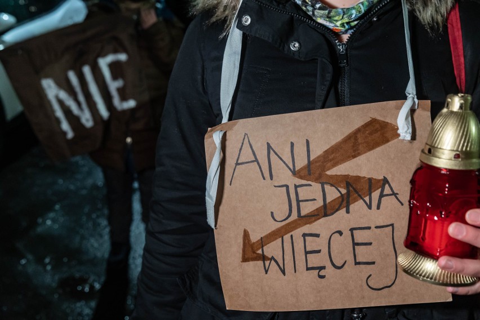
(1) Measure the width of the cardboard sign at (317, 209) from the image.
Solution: Something like 382 mm.
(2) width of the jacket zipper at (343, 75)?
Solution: 14 mm or so.
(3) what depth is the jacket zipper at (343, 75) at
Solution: The depth is 1092 mm.
